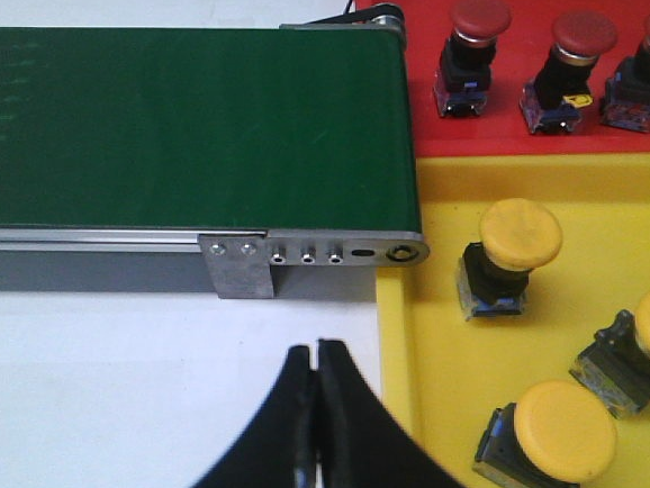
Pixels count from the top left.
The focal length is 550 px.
I'd like the distance from the camera to the red tray at (x=518, y=142).
roughly 35.3 centimetres
For the log: distance between point (x=325, y=195) and the yellow tray at (x=429, y=351)?
roughly 10.7 centimetres
which one is more distant point (x=575, y=268) or point (x=325, y=195)
point (x=575, y=268)
distance from camera to the yellow tray at (x=429, y=351)?
roughly 31.1 centimetres
Is point (x=70, y=128) in excess of 60 centimetres from the lens? (yes/no)
no
Depth of point (x=331, y=55) from the viewer?
roughly 33.5 centimetres
What's the camera's distance to point (x=134, y=319)?
roughly 32.2 centimetres
From this vantage point, how far off is point (x=394, y=331)?
roughly 28.8 centimetres
